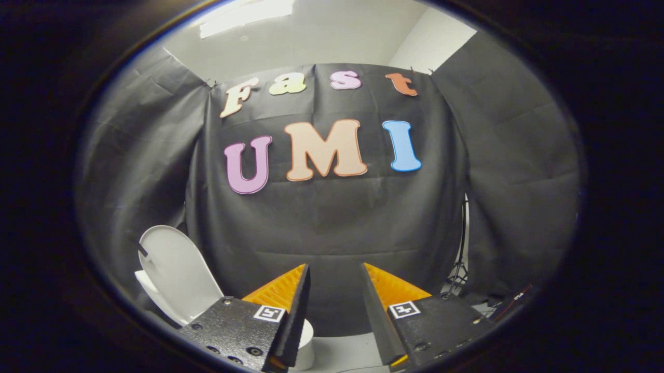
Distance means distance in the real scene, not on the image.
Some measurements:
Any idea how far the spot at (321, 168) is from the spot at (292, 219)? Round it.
0.30 m
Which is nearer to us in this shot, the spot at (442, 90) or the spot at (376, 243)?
the spot at (376, 243)
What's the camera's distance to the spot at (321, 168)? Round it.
0.76 m
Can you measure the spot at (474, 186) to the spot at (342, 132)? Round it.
0.80 m
